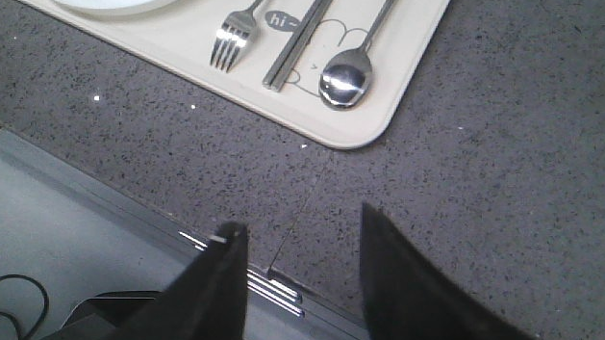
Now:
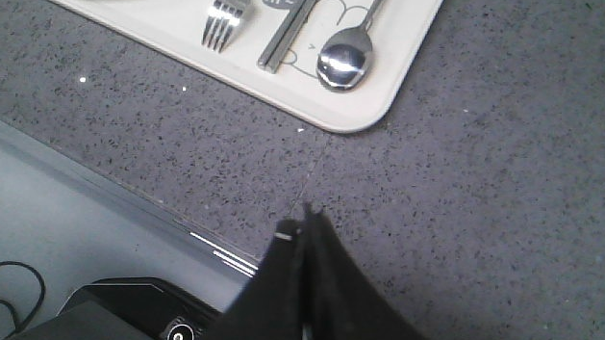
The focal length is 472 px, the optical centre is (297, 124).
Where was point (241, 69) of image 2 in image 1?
[247, 88]
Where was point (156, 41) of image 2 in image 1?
[166, 62]
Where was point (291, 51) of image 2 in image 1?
[295, 71]
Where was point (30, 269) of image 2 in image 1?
[34, 282]
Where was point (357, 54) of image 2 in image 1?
[357, 74]
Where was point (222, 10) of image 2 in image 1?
[230, 32]
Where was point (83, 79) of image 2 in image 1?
[97, 97]
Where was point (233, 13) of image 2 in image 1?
[240, 35]
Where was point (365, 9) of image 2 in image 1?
[365, 31]
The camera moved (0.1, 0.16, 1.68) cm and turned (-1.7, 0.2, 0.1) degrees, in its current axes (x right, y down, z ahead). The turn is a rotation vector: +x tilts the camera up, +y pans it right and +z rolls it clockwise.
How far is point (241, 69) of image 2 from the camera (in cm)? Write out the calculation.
In image 1: (247, 88)
Lens distortion: small
Corrected for the turn = (247, 88) rotated by (1.7, -0.2, -0.1) degrees = (245, 74)
Disparity in y = 74 - 69 = 5 px, too small to triangulate
Estimated depth ≈ 33.9 cm
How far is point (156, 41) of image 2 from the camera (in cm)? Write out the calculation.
In image 1: (166, 62)
Lens distortion: small
Corrected for the turn = (166, 62) rotated by (1.7, -0.2, -0.1) degrees = (164, 48)
Disparity in x = 164 - 156 = 8 px, too small to triangulate
Estimated depth ≈ 34.8 cm
